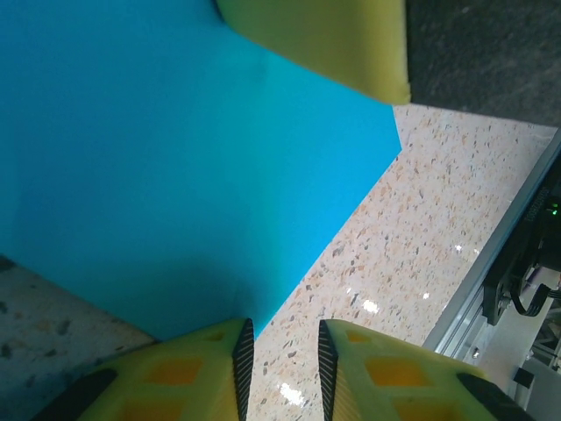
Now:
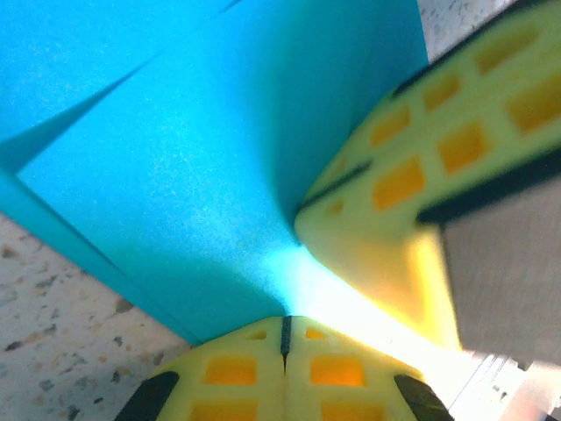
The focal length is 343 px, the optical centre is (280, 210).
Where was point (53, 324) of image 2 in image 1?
out of view
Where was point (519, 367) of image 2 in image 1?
[488, 322]
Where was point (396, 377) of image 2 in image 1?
on the gripper
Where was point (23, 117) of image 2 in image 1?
out of view
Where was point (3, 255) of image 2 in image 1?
out of view
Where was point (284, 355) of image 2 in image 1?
on the gripper
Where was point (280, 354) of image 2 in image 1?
on the gripper
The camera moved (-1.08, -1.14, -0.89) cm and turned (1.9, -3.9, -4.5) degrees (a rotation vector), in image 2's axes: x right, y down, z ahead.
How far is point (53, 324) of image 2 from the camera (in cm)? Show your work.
Same point in image 1: out of view, so can't triangulate
Estimated depth ≈ 5.7 cm
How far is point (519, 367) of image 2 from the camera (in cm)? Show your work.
Same point in image 1: (488, 322)
Lens distortion: small
Corrected for the turn = (488, 322) rotated by (-1.9, 3.9, 4.5) degrees = (514, 358)
Disparity in y = 358 − 367 = -9 px, too small to triangulate
Estimated depth ≈ 29.8 cm
